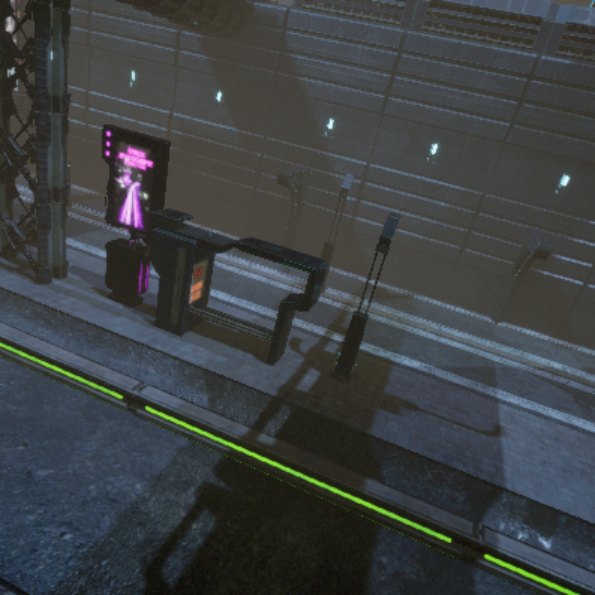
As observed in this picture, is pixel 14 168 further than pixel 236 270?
No

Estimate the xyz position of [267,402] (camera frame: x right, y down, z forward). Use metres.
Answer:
(-0.95, 3.29, 14.57)

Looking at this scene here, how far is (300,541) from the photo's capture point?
11.0m

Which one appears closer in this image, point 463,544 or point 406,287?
point 463,544

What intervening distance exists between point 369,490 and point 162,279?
9462mm

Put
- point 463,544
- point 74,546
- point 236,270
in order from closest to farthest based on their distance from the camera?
1. point 74,546
2. point 463,544
3. point 236,270

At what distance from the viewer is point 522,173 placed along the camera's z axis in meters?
24.2

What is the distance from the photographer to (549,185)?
78.6ft

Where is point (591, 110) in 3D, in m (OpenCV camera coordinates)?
(12.79, -8.06, 22.53)

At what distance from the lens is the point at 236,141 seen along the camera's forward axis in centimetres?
2797

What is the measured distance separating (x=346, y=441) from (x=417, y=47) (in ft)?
63.1

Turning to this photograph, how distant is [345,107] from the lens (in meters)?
25.9

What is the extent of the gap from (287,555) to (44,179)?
1440 centimetres

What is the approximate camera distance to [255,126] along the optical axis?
27.6m

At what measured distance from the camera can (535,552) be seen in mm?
11525

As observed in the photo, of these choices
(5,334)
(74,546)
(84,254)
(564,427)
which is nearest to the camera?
(74,546)

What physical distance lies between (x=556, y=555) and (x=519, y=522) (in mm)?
1110

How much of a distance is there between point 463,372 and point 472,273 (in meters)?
8.49

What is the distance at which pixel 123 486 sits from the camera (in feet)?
37.0

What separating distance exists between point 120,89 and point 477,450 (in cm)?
2792

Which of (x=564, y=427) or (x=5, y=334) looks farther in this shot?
(x=564, y=427)

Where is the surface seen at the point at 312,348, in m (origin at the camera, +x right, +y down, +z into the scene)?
(0.53, 2.00, 18.11)

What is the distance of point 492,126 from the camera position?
23.9m
